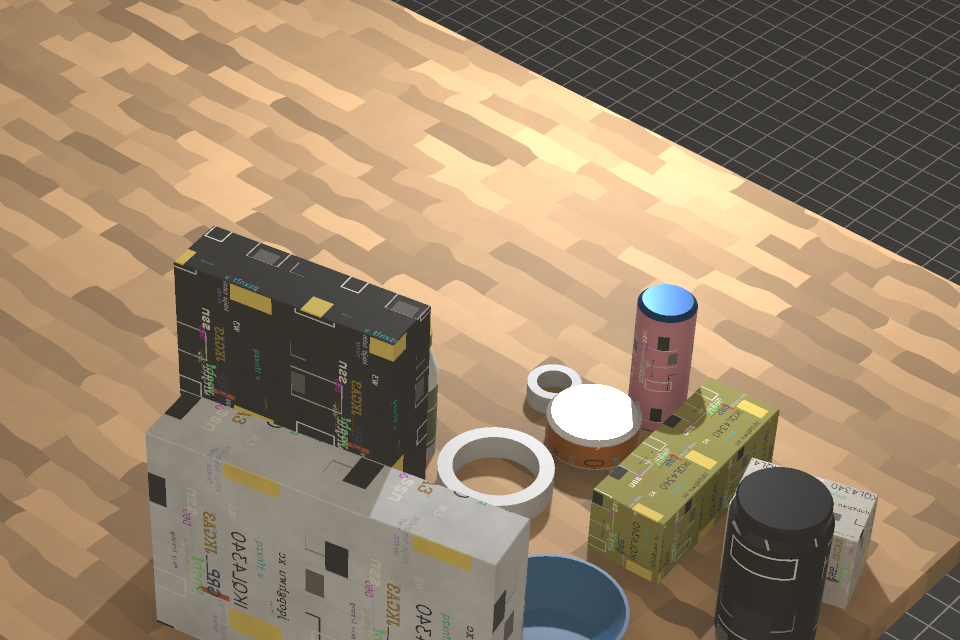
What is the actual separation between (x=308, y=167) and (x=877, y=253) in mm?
583

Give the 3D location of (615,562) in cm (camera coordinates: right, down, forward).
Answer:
(11.4, 20.5, 204.8)

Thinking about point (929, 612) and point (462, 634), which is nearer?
point (462, 634)

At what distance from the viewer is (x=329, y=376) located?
1871mm

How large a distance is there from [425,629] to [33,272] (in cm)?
69.9

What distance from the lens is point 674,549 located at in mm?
2031

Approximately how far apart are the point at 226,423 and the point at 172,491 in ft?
0.228

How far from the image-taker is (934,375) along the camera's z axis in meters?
2.263

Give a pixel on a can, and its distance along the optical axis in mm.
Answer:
(592, 426), 2133 mm

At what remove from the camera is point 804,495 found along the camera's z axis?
1.906 metres

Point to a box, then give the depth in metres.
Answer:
(318, 540), 1.824 metres

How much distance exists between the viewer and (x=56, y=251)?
2361 millimetres

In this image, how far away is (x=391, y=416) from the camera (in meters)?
1.860

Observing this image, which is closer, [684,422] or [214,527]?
[214,527]

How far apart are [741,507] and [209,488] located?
41.3 cm

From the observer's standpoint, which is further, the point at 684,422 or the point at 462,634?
the point at 684,422

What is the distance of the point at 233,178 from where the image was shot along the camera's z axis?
2.469 meters

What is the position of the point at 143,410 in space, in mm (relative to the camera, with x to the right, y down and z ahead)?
(-303, 81, 2181)

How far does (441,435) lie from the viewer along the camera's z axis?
217.0 cm
